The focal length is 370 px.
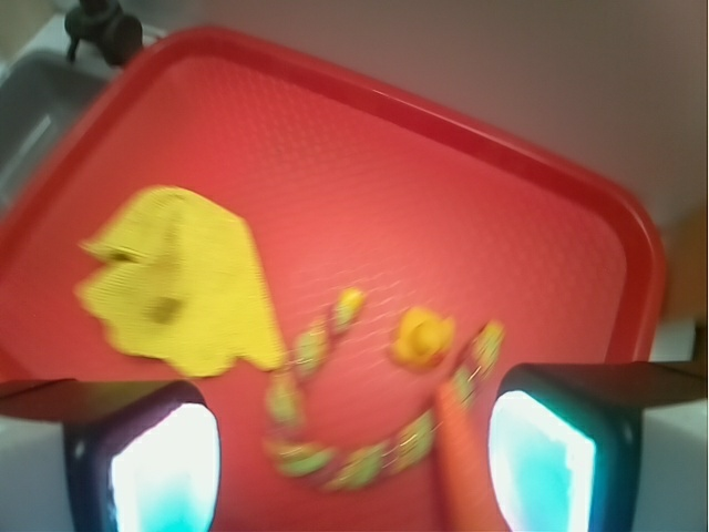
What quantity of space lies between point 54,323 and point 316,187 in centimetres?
19.7

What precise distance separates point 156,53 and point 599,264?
375 millimetres

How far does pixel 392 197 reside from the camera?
0.849ft

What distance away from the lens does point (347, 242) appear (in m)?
0.250

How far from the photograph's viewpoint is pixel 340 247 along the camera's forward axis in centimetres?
24.8

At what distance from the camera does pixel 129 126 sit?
27.3cm

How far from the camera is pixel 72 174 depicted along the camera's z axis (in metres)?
0.261

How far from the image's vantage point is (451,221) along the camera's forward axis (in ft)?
0.837

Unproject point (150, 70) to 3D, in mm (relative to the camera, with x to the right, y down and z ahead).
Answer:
(-151, -163, 283)

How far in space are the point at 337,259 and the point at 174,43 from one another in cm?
22.5

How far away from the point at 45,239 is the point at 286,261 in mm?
174

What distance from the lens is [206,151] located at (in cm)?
26.7

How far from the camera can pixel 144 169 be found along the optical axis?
0.263m

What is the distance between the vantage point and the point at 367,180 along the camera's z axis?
262 mm

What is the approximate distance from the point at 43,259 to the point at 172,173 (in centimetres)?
10.8

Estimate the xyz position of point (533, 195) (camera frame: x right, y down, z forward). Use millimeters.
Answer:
(144, -56, 263)

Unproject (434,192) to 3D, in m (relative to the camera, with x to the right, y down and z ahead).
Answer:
(0.070, -0.057, 0.261)

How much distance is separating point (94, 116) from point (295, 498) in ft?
0.990
